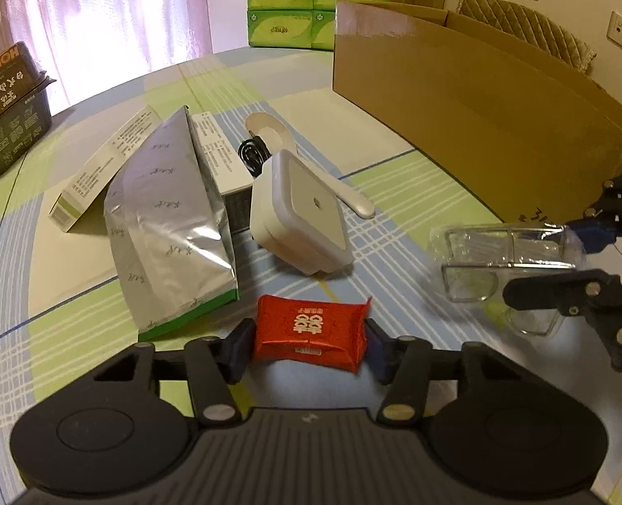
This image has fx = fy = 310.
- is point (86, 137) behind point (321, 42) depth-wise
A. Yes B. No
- B. No
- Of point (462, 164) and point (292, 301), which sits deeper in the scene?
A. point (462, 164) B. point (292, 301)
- A. point (462, 164)
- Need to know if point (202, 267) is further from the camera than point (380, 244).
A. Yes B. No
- B. No
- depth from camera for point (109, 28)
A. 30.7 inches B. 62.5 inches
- A. 30.7 inches
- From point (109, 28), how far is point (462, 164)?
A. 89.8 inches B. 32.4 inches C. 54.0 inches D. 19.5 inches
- C. 54.0 inches
